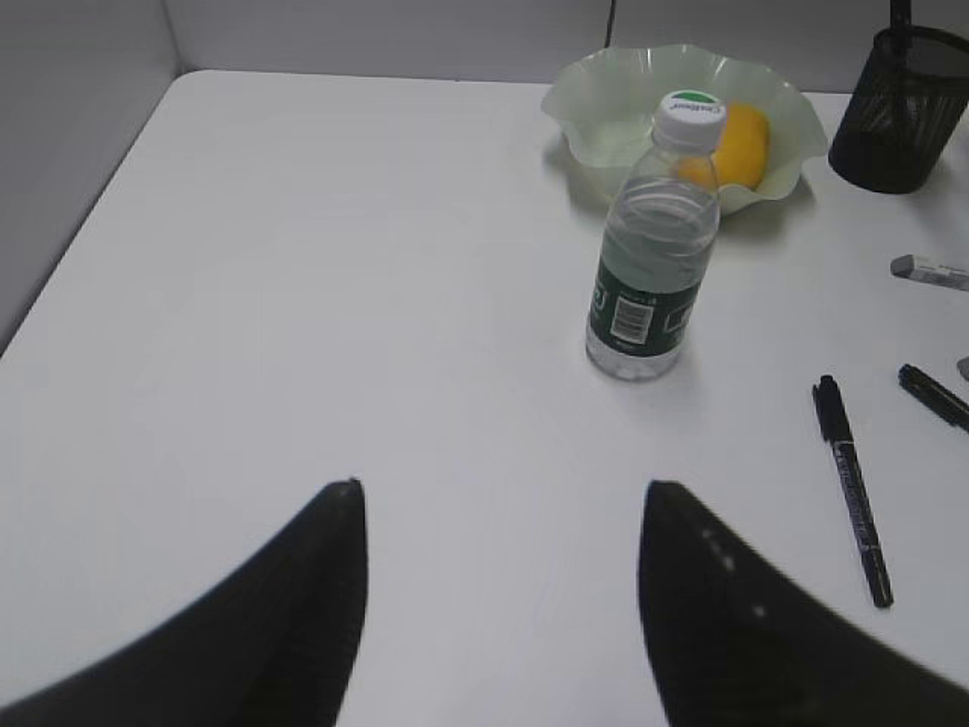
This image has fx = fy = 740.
Determine whether the bottle is positioned to the right of the gripper in the frame.
[A] Yes [B] No
A
Determine whether the black pen seen at (828, 405) is positioned to the right of the gripper in the frame.
[A] Yes [B] No
A
What forward advance puts the fingertips level with the bottle?
[A] 10.7in [B] 15.9in
A
